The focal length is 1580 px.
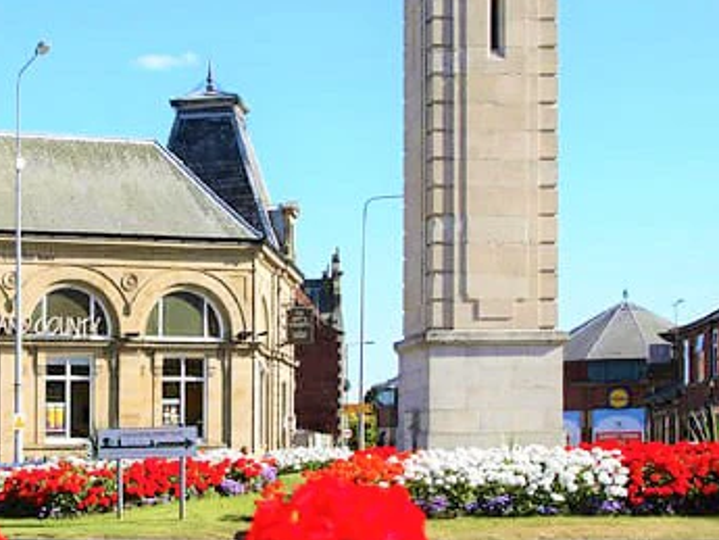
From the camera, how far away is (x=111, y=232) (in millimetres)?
47125

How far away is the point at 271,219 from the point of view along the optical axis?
2281 inches

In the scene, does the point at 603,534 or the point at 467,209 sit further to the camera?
the point at 467,209

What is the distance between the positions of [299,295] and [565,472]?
5045 centimetres

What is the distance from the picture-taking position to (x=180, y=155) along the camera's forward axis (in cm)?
5726

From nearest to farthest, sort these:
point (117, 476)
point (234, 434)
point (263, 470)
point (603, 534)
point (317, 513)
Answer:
point (317, 513) < point (603, 534) < point (117, 476) < point (263, 470) < point (234, 434)

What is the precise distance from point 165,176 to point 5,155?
528cm

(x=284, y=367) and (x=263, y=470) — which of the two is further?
(x=284, y=367)

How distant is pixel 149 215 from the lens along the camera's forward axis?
4884 cm

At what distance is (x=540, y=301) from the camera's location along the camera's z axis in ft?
76.9

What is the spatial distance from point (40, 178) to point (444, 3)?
27.5 m

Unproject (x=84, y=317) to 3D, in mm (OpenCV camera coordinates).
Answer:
(-8192, 1410, 46628)

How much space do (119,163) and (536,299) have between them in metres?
29.4

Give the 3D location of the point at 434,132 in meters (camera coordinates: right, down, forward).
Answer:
(1.04, -1.98, 23.34)

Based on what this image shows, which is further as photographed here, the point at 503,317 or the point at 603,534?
the point at 503,317

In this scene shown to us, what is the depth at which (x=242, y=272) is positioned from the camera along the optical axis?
48764 mm

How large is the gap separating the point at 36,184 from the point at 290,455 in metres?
22.3

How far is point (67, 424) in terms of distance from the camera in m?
46.3

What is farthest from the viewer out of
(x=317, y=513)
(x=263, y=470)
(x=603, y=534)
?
(x=263, y=470)

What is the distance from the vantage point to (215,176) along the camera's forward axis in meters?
56.4

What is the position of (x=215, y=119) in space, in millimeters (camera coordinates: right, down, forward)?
(-5253, -5482, 57774)

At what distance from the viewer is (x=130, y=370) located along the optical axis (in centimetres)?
4670

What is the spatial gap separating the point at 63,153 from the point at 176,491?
85.2 feet
